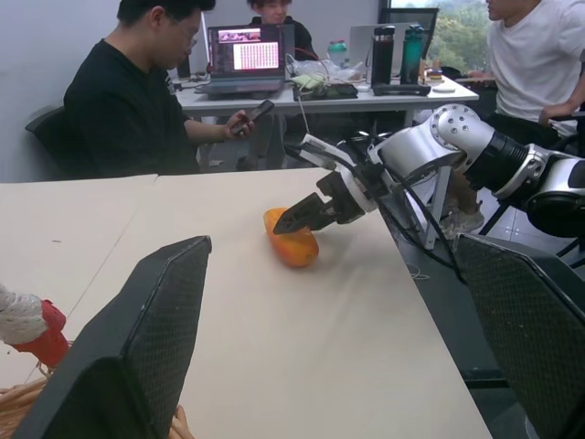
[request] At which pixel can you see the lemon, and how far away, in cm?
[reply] Not visible.
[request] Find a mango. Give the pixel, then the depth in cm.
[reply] <294, 247>, 46.2 cm
